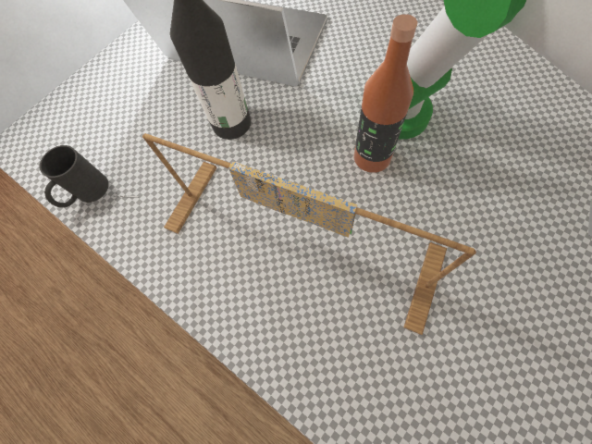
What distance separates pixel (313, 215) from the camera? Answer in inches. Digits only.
19.4

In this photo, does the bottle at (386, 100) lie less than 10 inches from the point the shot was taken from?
no

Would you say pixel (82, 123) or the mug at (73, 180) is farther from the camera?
pixel (82, 123)

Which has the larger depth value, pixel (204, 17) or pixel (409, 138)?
pixel (409, 138)

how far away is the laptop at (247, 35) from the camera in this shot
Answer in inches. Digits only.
26.3

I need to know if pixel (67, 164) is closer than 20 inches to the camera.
no

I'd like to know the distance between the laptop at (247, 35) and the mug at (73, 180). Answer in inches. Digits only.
16.9

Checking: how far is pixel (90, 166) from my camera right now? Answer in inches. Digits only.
26.3

